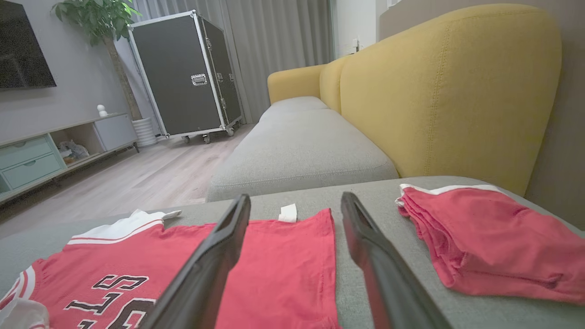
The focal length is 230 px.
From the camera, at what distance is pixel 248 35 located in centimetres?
319.1

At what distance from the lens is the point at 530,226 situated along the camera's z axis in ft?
0.778

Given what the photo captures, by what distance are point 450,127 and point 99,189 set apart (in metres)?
2.271

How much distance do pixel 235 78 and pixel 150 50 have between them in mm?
1247

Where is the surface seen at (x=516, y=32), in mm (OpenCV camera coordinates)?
(445, -300, 419)

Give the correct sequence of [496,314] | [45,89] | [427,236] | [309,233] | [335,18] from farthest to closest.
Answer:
[335,18], [45,89], [309,233], [427,236], [496,314]

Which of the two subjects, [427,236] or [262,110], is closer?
[427,236]

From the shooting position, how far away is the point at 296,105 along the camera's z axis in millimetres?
1932

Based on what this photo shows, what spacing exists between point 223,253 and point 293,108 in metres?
1.765

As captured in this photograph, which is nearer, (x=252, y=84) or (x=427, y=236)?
(x=427, y=236)

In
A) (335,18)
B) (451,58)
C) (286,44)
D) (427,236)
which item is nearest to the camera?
(427,236)

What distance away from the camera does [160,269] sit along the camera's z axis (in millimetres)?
266

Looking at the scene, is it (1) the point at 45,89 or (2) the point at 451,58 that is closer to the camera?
(2) the point at 451,58

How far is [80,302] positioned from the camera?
0.779 ft

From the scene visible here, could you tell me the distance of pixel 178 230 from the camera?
33.4 centimetres

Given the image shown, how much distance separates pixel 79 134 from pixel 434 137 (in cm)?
305.4

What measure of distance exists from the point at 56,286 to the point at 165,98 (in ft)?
8.772

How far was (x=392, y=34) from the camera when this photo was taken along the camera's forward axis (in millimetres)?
1332

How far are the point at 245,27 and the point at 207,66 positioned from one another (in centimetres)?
131.4

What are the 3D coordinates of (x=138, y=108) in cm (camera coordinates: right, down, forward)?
(-210.4, -101.1, 302.0)

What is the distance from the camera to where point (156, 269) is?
269 mm

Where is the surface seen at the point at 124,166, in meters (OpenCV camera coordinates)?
(-1.736, -0.170, 2.291)

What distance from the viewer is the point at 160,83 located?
2.384 m
